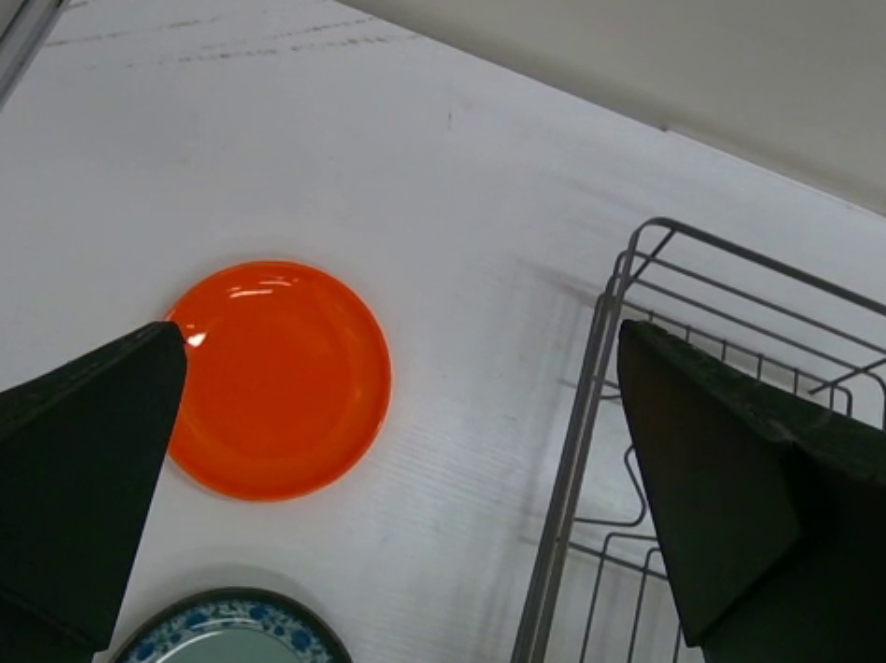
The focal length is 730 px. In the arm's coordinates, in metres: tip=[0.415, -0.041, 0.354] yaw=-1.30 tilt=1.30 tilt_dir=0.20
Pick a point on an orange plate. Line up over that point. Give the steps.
Orange plate: at (288, 357)
Going straight down, the gripper lands at: (287, 489)
Gap right in the picture ≈ -0.005 m
Gap up in the picture ≈ 0.083 m
Picture right, in the arm's axes = (cos(yaw), sin(yaw)) = (cos(-1.30), sin(-1.30)) = (0.267, -0.964)
Picture up, in the arm's axes = (-sin(yaw), cos(yaw)) = (0.964, 0.267)
Move = gap right · picture right + gap up · picture up = -0.005 · (0.267, -0.964) + 0.083 · (0.964, 0.267) = (0.079, 0.027) m
Goal = tip + move = (0.415, -0.041) + (0.079, 0.027) = (0.494, -0.014) m
Length of the move = √(0.079² + 0.027²) = 0.083 m
Already lined up (within 0.02 m)? 0.083 ≥ 0.02, so no
